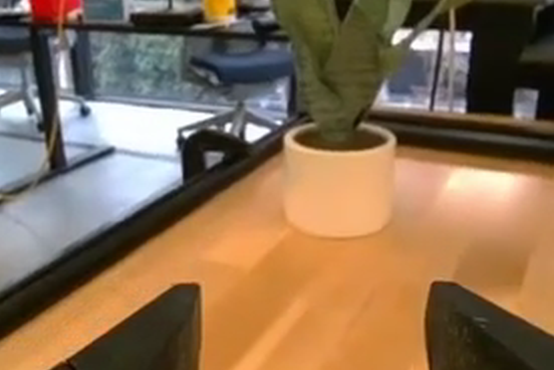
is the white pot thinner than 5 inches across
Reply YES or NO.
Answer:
YES
